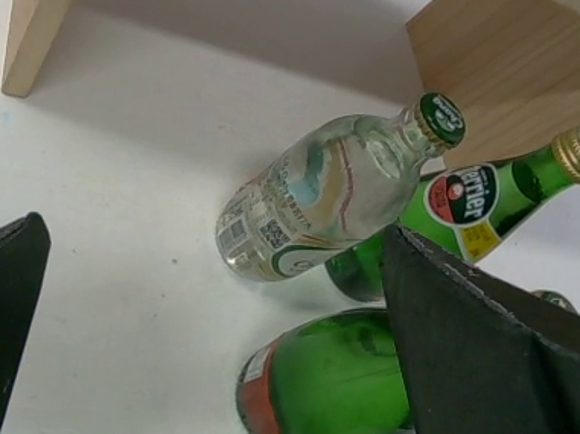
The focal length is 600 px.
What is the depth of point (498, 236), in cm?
33.1
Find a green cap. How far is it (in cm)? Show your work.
Location: (439, 114)
Edges: (420, 97), (460, 141)
Span in pixels = √((460 - 420)² + (141 - 97)²) = 59 px
True span ≈ 2.7 cm
Distance = focal length × true span / span in pixels = 600 × 2.7 / 59 = 27.5 cm
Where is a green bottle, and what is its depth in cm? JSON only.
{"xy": [320, 392], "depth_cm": 27.5}
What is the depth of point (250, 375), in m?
0.330
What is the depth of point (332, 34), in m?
0.546
